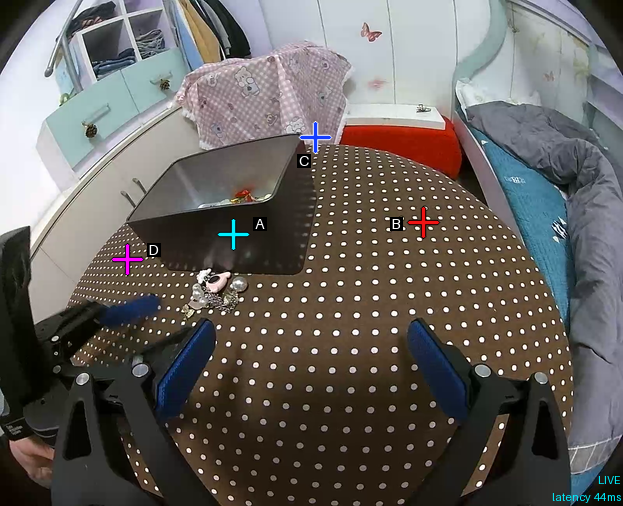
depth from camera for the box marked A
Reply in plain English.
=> The box marked A sits 14.7 cm from the camera.
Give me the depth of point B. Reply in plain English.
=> The distance between the lens and point B is 18.2 cm.
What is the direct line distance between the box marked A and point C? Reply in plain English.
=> Taking depth into account, the box marked A and point C are 86.4 cm apart.
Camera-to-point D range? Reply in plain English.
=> The picture puts point D at a depth of 23.4 cm.
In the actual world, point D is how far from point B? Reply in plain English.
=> The real-world distance between point D and point B is approximately 32.4 cm.
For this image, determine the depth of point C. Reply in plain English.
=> The picture puts point C at a depth of 88.1 cm.
